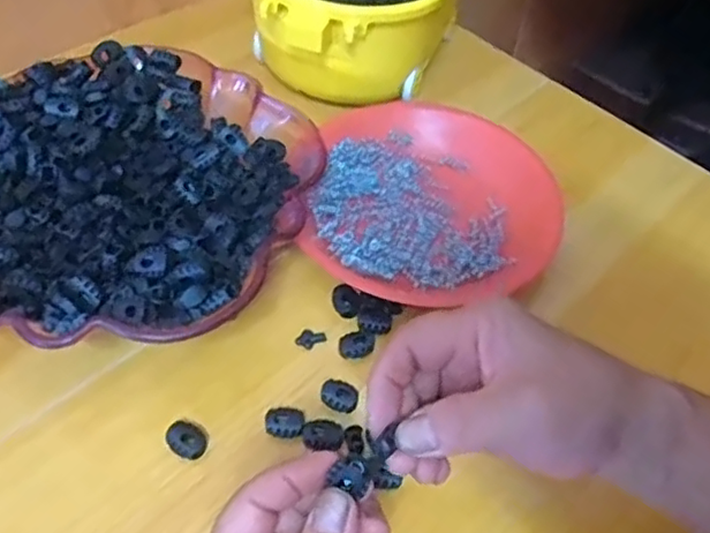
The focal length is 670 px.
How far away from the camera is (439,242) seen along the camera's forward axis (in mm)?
466

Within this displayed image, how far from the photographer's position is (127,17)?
61.3 centimetres

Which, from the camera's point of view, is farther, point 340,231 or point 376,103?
point 376,103

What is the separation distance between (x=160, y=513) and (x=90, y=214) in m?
0.187

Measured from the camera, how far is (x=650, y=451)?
0.278m

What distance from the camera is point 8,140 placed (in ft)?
1.440

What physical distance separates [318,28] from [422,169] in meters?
0.128

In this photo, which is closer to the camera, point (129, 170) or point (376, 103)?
point (129, 170)

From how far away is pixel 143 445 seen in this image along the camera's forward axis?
38.5cm

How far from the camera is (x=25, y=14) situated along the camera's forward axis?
560 mm

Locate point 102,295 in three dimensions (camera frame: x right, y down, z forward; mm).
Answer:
(-142, 16, 390)

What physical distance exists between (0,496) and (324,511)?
193mm

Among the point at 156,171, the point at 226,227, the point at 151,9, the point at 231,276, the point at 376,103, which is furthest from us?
the point at 151,9

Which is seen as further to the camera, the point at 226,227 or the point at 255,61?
the point at 255,61

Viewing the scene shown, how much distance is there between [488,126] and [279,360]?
0.245 meters

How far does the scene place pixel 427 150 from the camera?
0.528m

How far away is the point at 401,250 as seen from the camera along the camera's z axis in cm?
45.7

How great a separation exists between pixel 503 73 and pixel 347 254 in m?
0.300

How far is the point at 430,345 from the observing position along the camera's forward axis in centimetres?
28.3

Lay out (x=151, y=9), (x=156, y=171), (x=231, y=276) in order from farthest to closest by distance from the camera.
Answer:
(x=151, y=9) > (x=156, y=171) > (x=231, y=276)

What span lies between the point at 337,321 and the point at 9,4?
1.243 feet

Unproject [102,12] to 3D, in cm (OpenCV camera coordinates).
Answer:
(-21.9, -22.2, 59.4)

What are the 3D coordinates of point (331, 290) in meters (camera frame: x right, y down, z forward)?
(-0.015, 0.015, 0.442)
